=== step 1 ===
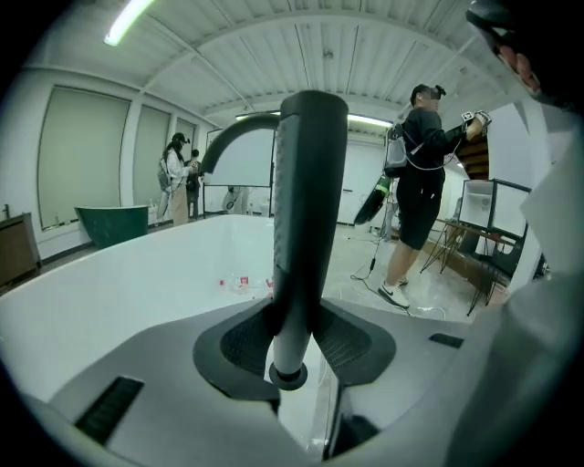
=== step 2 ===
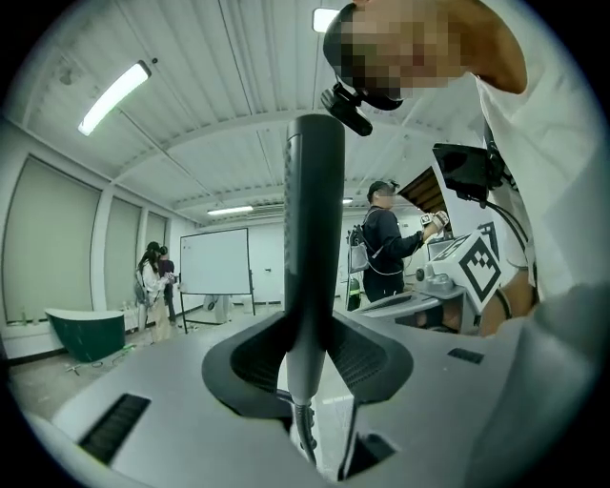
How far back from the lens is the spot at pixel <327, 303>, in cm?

Roughly 8.7 centimeters

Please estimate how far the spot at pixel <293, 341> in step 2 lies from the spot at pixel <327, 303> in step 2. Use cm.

Roughly 4.2 centimeters

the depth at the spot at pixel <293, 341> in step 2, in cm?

Roughly 9.3 centimeters

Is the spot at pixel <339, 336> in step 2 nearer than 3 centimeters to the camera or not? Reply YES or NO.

NO

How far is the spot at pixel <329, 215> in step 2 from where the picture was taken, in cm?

Roughly 7.5 centimeters

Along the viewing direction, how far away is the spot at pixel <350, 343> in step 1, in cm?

Roughly 6.2 centimeters

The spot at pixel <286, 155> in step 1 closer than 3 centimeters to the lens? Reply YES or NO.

NO

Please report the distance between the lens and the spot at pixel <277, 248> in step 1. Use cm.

Roughly 7.9 centimeters

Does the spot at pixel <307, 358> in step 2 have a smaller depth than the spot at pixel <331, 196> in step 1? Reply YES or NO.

NO

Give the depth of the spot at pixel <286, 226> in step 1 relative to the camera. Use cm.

Roughly 7.2 centimeters

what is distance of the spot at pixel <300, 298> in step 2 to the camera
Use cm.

Roughly 8.4 centimeters

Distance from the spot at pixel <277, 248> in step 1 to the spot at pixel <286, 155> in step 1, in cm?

Roughly 5.0 centimeters

